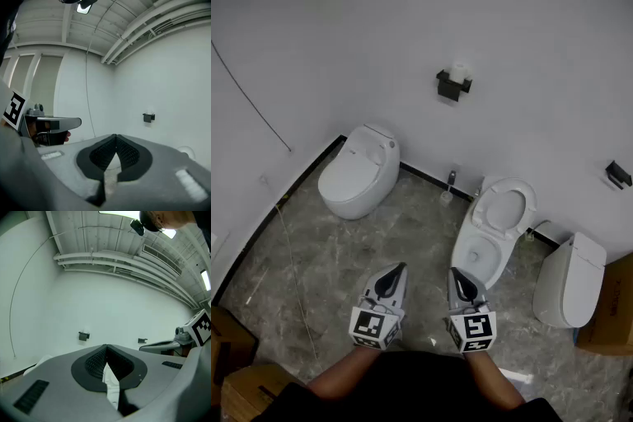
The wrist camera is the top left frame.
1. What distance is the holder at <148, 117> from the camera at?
828 mm
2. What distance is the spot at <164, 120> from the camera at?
669 mm
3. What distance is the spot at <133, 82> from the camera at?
1235 mm
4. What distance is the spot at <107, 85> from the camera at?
1818 mm
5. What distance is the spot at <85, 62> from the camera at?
1542 mm
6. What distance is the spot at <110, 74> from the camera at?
1894 mm
